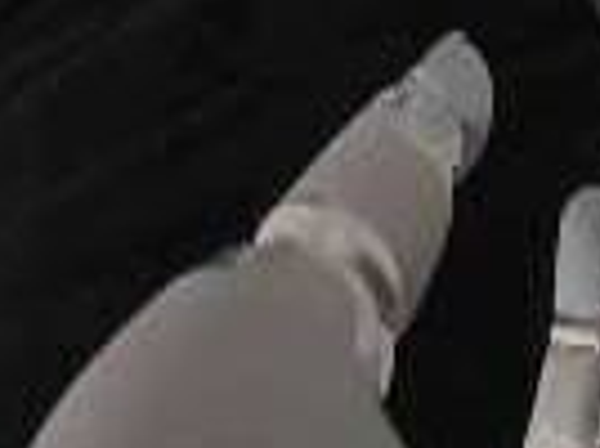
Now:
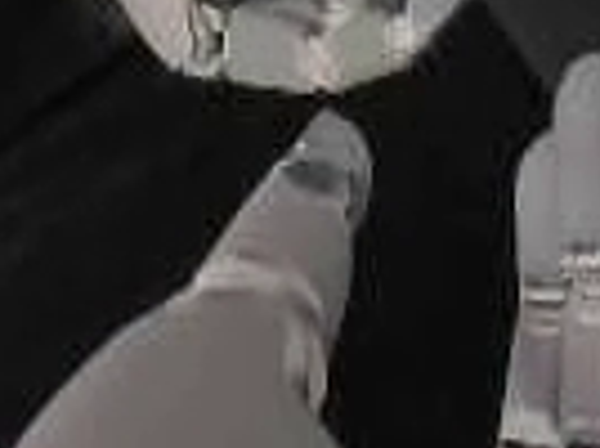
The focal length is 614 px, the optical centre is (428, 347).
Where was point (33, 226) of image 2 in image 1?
[72, 58]
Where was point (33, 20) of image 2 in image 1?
out of view
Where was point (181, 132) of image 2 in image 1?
out of view
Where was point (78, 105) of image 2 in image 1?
out of view
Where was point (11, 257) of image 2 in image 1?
[49, 88]
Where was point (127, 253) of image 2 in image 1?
[160, 82]
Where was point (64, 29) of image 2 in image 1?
out of view
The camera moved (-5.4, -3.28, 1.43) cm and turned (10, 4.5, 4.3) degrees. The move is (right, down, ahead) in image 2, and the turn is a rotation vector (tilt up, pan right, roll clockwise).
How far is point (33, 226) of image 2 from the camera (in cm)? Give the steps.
In image 1: (72, 58)
Lens distortion: too large to triangulate
Depth by eye: about 108.6 cm
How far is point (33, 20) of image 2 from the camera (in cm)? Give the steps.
In image 1: out of view, so can't triangulate
Depth by eye: about 108.7 cm
